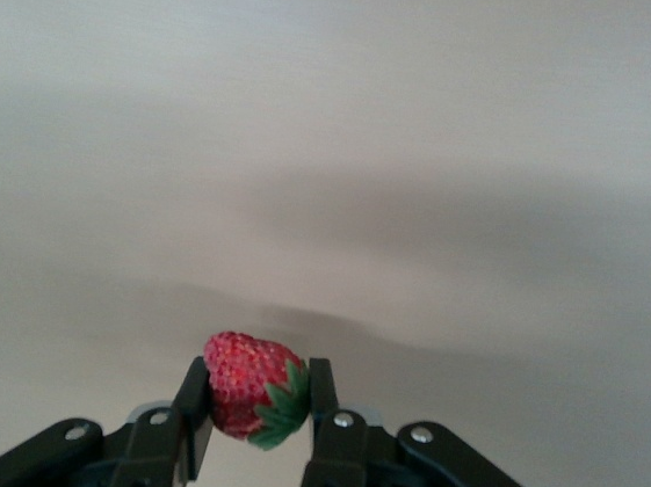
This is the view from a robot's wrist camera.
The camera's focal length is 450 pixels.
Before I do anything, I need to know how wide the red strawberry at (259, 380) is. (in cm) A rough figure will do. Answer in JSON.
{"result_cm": 3}
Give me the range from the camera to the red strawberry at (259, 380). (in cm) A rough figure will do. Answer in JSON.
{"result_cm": 13}
